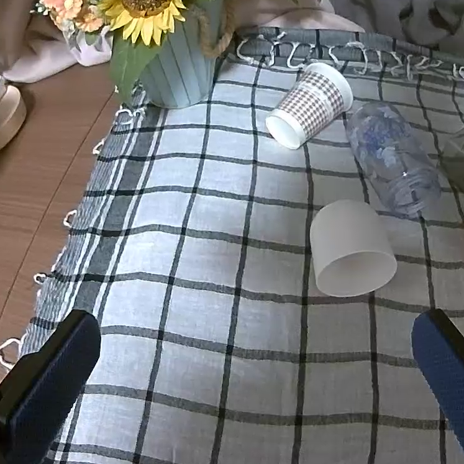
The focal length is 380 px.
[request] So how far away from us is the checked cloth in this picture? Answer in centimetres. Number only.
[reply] 26.7
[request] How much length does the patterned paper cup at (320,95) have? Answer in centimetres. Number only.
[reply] 11.2
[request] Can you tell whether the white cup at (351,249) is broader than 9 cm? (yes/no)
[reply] No
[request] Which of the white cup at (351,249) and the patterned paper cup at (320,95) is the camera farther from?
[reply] patterned paper cup
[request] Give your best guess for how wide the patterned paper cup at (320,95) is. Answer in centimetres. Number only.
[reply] 5.8
